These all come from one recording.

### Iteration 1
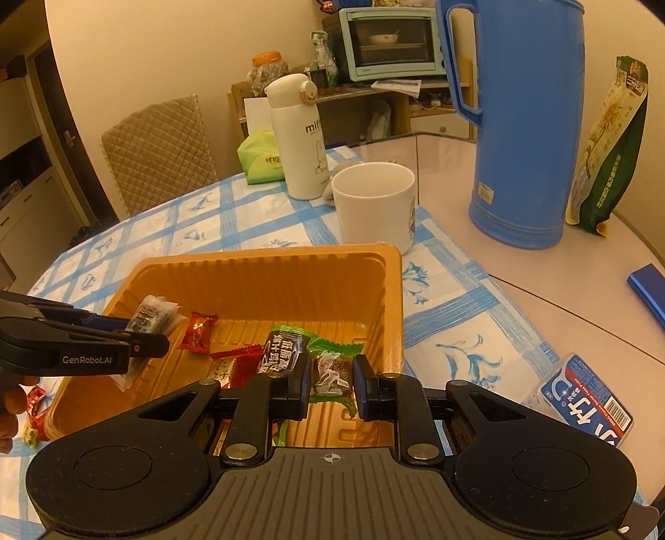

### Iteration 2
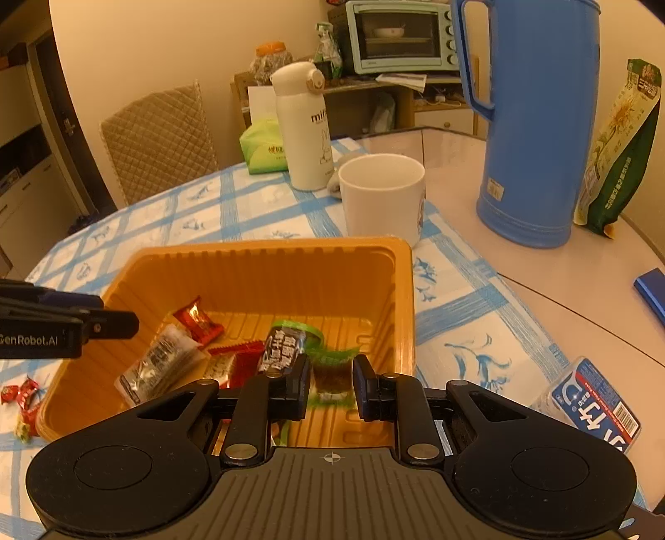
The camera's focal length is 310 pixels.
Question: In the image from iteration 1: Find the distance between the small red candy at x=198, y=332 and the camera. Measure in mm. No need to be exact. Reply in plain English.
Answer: The photo places the small red candy at x=198, y=332 at a depth of 274 millimeters.

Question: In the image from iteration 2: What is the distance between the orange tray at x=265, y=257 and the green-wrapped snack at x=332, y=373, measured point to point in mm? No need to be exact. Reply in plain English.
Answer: A string stretched from the orange tray at x=265, y=257 to the green-wrapped snack at x=332, y=373 would measure 147 millimeters.

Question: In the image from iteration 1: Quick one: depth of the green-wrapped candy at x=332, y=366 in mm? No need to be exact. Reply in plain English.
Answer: The camera's distance to the green-wrapped candy at x=332, y=366 comes out to 130 millimeters.

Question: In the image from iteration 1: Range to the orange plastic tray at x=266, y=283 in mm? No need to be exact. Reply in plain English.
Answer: The orange plastic tray at x=266, y=283 has a depth from the camera of 272 millimeters.

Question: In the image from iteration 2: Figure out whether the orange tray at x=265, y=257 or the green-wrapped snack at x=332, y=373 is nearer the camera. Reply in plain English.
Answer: Between the green-wrapped snack at x=332, y=373 and the orange tray at x=265, y=257, the one closer to the camera is the green-wrapped snack.

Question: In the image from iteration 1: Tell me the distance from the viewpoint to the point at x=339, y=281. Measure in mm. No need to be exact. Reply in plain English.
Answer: The point at x=339, y=281 has a depth from the camera of 257 millimeters.

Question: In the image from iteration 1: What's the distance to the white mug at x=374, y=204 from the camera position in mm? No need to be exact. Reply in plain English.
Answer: The estimated depth of the white mug at x=374, y=204 from the camera is 272 millimeters.

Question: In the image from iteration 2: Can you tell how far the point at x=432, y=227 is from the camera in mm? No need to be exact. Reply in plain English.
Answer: In camera coordinates, the point at x=432, y=227 has a depth of 346 millimeters.

